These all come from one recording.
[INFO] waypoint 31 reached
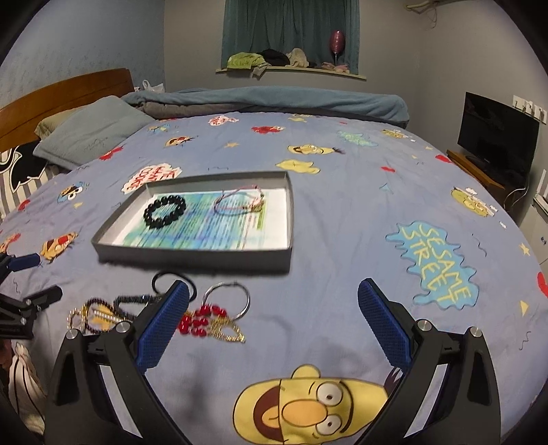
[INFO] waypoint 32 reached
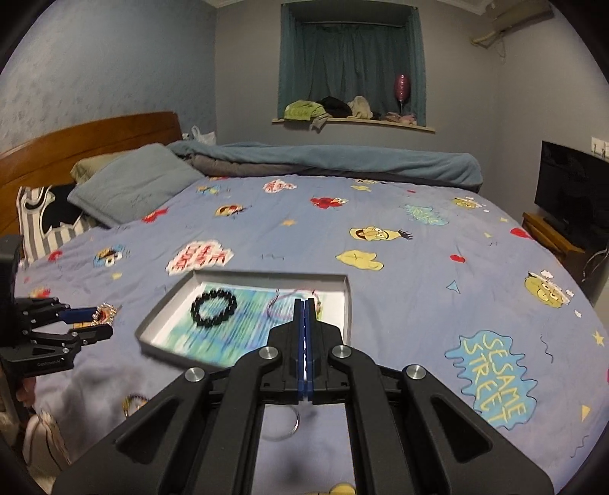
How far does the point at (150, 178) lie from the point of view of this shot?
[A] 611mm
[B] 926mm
[B]
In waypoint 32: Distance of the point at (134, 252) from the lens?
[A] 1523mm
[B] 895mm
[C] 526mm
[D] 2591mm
[C]
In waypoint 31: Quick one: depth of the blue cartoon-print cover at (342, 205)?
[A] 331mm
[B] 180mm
[A]
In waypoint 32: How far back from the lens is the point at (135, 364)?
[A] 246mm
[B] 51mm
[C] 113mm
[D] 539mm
[A]
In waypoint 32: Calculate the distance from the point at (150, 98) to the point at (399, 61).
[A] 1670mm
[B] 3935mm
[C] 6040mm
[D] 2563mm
[D]
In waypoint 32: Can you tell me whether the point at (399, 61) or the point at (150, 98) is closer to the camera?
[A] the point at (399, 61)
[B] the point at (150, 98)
[B]
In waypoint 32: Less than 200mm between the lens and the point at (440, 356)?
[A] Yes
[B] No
[B]
